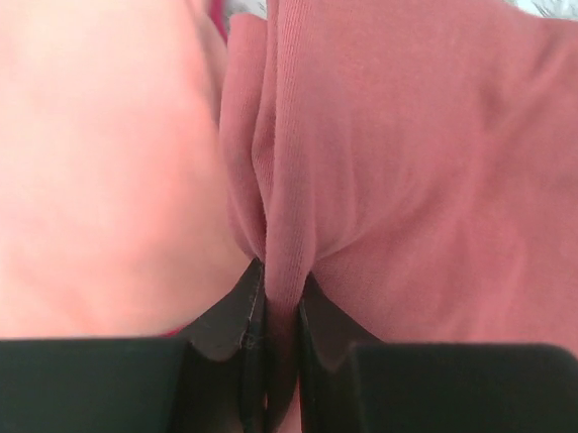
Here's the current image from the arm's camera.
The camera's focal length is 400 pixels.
The surface at (518, 269) has a depth from the camera of 19 cm.
In this image, the depth of the surface at (134, 9) is roughly 17 cm.
From the look of it, the surface at (482, 8) is 16 cm from the camera.
The range from the camera to the surface at (202, 25) is 17 cm.
